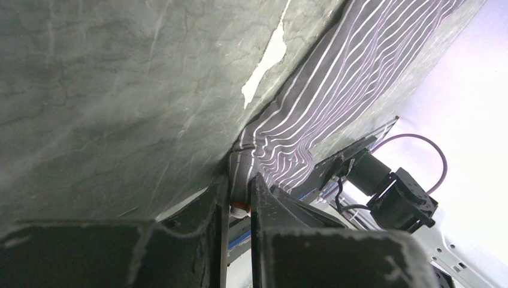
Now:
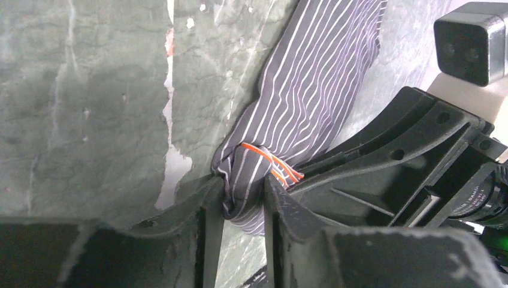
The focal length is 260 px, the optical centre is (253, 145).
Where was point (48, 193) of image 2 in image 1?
[175, 27]
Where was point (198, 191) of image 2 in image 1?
on the gripper
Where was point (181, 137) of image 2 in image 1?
[291, 17]
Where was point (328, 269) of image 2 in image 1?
on the gripper
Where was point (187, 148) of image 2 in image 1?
[288, 34]
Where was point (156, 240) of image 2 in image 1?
on the gripper
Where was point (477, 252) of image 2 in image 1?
on the gripper
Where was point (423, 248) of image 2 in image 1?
on the gripper
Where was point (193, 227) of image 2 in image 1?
on the gripper
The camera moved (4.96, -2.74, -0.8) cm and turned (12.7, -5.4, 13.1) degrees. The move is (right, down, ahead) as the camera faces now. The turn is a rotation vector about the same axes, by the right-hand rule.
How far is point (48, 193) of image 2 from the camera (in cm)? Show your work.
In image 1: (175, 27)
Lens distortion: small
With the camera's turn undone = (175, 27) rotated by (-12.7, 5.4, -13.1) degrees = (189, 109)
Disparity in x = 189 − 48 = 141 px
Pixels from centre = 189 − 253 = -64 px
Depth = (focal length × move right − pixels from centre × move ahead) ÷ disparity = (260 × 4.96 − (-64) × (-0.8)) ÷ 141 = (1289.6 − 51.2) ÷ 141 = 1238.4 ÷ 141 = 8.8 cm
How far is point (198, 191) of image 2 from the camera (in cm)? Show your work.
In image 1: it moves with the camera, so can't triangulate
Depth ≈ 10.8 cm
